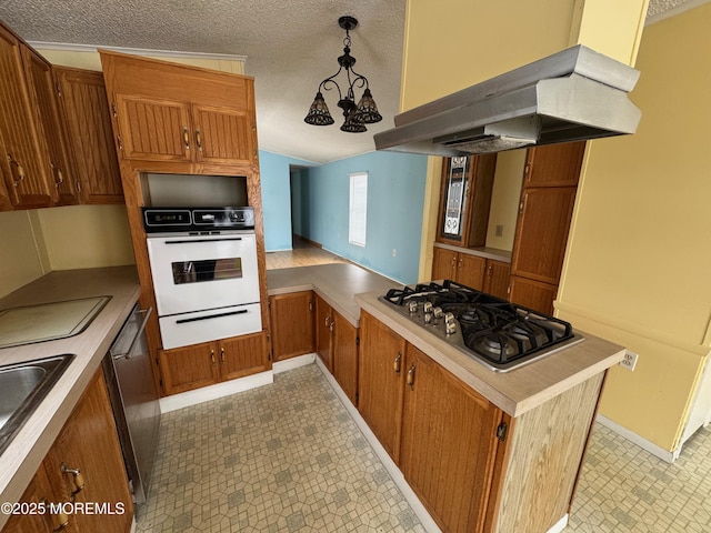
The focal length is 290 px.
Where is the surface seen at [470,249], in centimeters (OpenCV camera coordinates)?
(126, -19, 316)

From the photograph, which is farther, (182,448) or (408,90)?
(182,448)

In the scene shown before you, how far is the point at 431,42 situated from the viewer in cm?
110

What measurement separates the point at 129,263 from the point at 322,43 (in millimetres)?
2153

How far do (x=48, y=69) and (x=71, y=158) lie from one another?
0.45 m

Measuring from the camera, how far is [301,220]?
378 inches

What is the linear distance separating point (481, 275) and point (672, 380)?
1578 mm

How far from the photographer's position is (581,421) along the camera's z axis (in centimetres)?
109

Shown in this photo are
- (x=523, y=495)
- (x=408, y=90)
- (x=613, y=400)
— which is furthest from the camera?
(x=613, y=400)

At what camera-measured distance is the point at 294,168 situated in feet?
28.6

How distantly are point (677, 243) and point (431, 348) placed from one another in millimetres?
1492

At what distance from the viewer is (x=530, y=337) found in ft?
3.35

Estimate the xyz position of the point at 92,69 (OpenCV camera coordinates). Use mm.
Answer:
(-1684, -1264, 1849)

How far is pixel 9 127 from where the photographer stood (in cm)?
122

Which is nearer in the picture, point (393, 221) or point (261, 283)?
point (261, 283)

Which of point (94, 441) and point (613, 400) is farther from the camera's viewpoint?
point (613, 400)

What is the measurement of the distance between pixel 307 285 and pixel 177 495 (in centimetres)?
142

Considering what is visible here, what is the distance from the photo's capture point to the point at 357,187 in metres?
6.06

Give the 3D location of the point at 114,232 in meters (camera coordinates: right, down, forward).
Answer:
(-1.77, -0.25, 2.12)

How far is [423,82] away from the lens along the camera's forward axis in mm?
1155

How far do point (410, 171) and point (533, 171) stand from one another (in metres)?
2.49

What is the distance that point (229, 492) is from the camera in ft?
4.86

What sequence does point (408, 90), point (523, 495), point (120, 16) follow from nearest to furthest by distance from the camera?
1. point (523, 495)
2. point (408, 90)
3. point (120, 16)
